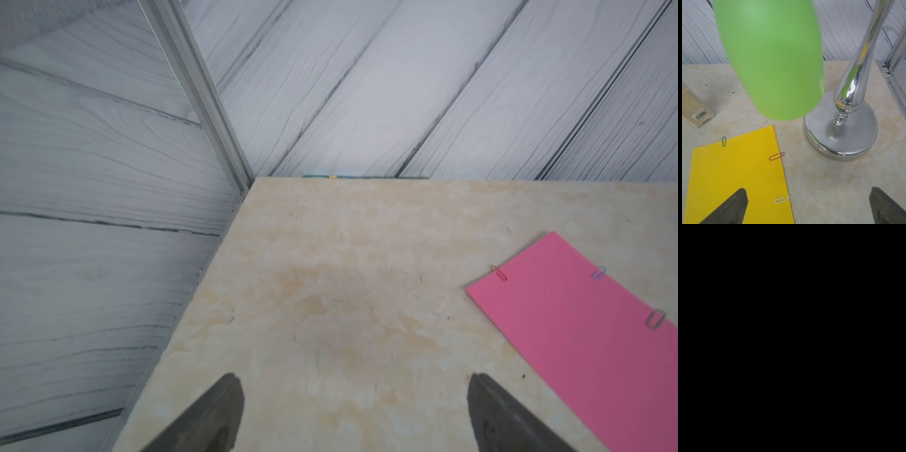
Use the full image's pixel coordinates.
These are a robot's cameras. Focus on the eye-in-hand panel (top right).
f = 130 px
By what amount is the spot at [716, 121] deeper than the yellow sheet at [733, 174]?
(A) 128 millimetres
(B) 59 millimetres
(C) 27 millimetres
B
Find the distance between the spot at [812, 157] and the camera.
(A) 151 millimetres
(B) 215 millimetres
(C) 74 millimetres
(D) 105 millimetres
B
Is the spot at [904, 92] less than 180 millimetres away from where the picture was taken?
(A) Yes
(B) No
B
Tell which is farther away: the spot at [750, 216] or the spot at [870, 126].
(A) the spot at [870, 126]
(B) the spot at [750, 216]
A
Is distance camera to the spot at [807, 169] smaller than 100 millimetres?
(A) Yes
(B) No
B
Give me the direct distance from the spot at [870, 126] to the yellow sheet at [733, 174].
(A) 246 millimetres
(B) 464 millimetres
A
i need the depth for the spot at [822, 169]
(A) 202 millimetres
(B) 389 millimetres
A
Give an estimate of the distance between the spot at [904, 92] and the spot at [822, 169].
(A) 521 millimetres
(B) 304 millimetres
B
